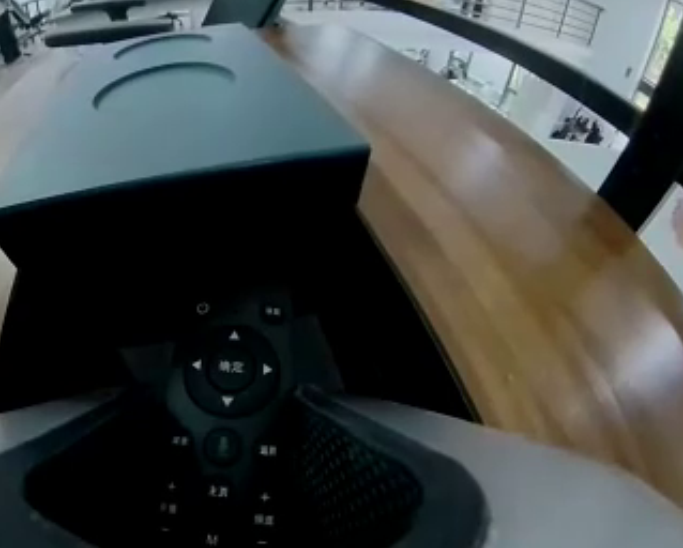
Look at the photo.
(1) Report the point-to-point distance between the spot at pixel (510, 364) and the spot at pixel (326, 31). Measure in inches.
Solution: ~22.6 inches
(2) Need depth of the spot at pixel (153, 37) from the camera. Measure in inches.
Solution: ~8.0 inches
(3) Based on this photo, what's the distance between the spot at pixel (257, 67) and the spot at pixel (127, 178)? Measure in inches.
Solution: ~4.7 inches
